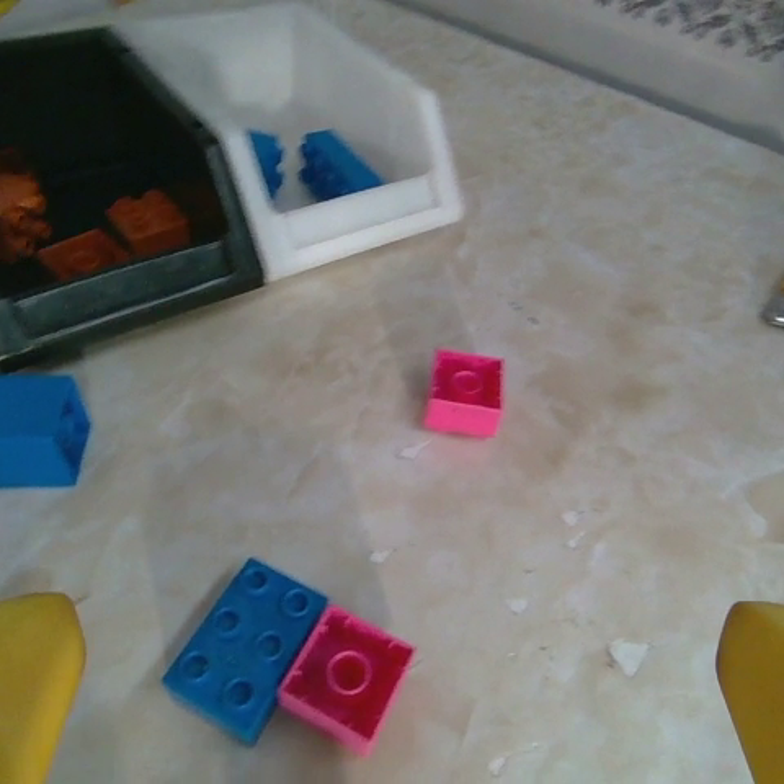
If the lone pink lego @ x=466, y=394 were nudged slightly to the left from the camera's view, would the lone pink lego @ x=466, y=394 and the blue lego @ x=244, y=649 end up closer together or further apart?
Closer together
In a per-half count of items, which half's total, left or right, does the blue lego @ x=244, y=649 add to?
Left
